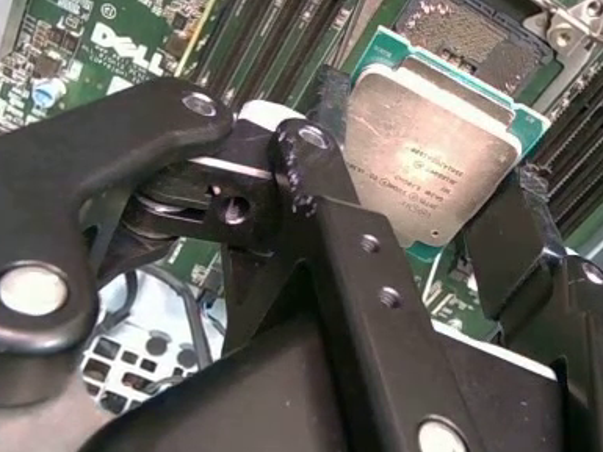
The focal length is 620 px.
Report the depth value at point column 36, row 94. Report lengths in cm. 23.6 centimetres.
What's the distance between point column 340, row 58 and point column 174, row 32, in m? 0.058 metres.
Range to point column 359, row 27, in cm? 20.4 centimetres.
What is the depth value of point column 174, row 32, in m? 0.217 metres.
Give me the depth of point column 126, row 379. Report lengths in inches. 12.6 inches.
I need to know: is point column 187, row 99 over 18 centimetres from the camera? No.
